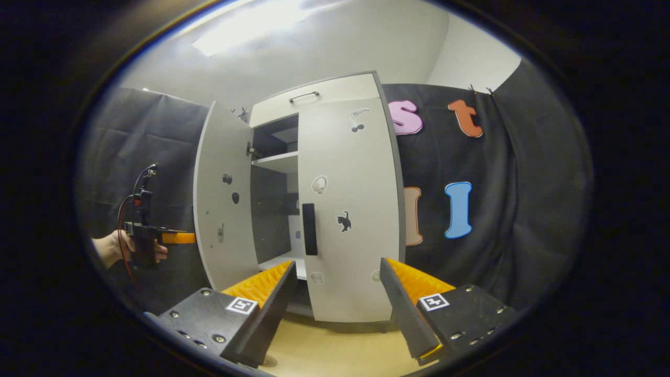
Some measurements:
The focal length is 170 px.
**Question:** Measure the point at (212,132) to the point at (327,292), straight line. Report lengths in millimetres. Digits only.
**Answer:** 669

**Question:** Is the point at (467,222) set back farther from the camera than the point at (367,100)?
**Answer:** Yes.

**Question:** Find out if the point at (277,104) is farther than 1000 millimeters from the camera
**Answer:** No.

**Question:** What distance separates the point at (367,100) from the point at (277,104)? Report lengths in millimetres. Digits only.
**Answer:** 363

